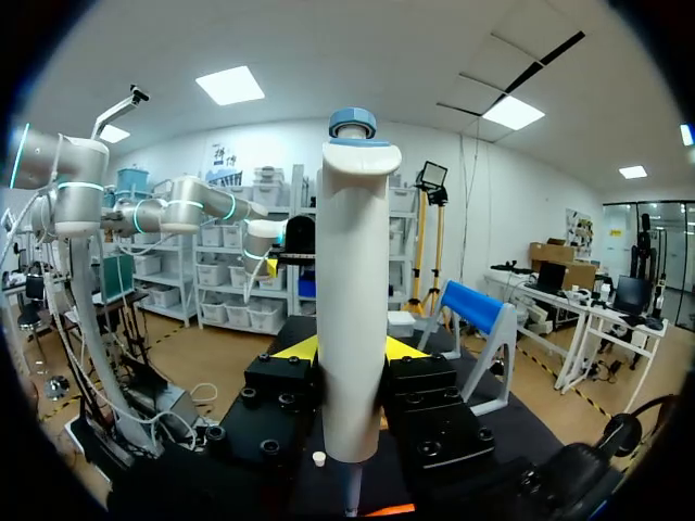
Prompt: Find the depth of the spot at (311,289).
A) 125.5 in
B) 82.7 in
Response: B

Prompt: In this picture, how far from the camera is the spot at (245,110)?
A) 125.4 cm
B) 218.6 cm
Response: B

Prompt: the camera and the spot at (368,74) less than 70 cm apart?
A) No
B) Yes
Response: A

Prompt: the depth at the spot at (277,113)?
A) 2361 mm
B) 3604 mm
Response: A

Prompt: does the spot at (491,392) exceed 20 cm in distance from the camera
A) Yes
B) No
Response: A

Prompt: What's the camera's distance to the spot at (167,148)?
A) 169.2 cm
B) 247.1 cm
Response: B

